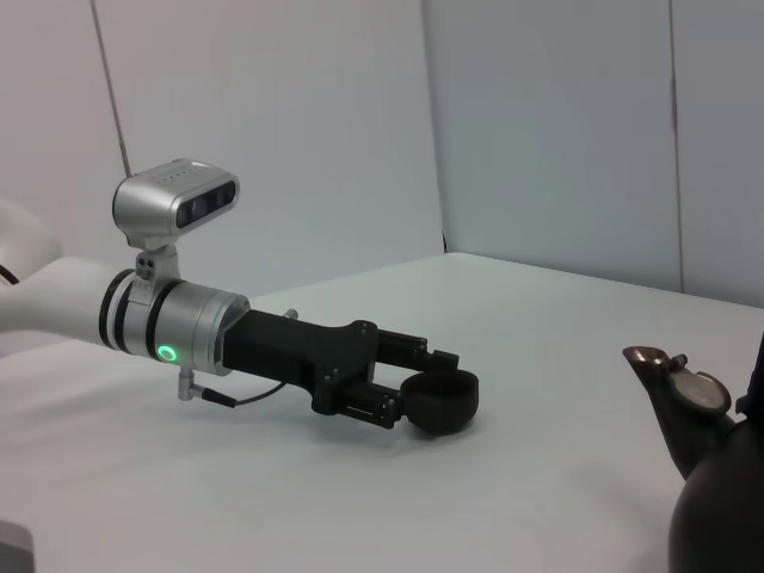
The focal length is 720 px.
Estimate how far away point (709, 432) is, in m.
0.269
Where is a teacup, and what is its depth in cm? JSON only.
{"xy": [441, 399], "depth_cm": 44.8}
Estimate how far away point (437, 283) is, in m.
0.866
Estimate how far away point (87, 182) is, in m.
0.802
